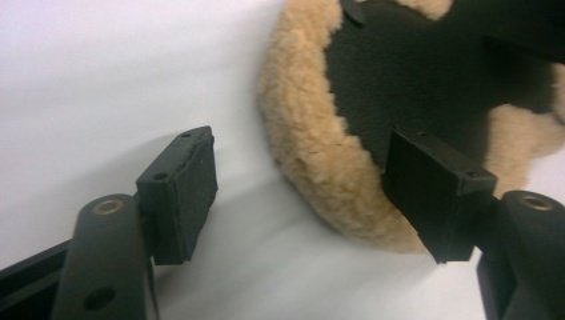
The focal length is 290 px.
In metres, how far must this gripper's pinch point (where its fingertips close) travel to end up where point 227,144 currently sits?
0.026

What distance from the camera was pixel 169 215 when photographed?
0.218 feet

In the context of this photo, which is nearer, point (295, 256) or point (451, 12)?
point (295, 256)

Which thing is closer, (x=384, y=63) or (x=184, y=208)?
(x=184, y=208)

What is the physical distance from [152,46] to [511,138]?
163 mm

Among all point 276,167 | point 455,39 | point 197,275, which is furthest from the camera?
point 455,39

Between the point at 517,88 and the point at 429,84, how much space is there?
0.065 m

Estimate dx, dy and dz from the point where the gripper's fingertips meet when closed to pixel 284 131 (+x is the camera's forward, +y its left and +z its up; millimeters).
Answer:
(-8, 4, 5)

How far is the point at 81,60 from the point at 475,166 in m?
0.126

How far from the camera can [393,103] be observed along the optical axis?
116mm

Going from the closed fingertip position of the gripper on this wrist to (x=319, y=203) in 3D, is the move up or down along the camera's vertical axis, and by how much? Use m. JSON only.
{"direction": "down", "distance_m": 0.020}

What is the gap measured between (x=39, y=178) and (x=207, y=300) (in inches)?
2.50

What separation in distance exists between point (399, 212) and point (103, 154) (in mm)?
99

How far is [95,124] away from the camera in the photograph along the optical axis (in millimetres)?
95

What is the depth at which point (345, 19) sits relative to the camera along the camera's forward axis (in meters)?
0.117

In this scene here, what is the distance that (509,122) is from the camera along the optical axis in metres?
0.139

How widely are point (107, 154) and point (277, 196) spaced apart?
0.061 metres

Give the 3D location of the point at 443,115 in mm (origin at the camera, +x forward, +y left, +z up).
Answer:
(126, -70, 20)

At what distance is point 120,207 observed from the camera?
65 millimetres

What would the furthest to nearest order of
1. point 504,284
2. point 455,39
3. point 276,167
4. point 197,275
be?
1. point 455,39
2. point 276,167
3. point 197,275
4. point 504,284

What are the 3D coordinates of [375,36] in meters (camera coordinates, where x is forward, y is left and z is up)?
(0.121, -0.039, 0.052)

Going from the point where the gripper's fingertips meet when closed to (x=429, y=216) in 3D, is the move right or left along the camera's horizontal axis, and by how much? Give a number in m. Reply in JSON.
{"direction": "right", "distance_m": 0.034}

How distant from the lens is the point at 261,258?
10.5 cm

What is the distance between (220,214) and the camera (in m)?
0.103

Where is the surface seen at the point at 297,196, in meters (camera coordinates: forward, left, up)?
(0.117, -0.006, -0.015)

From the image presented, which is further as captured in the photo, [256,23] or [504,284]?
[256,23]

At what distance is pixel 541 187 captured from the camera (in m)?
0.184
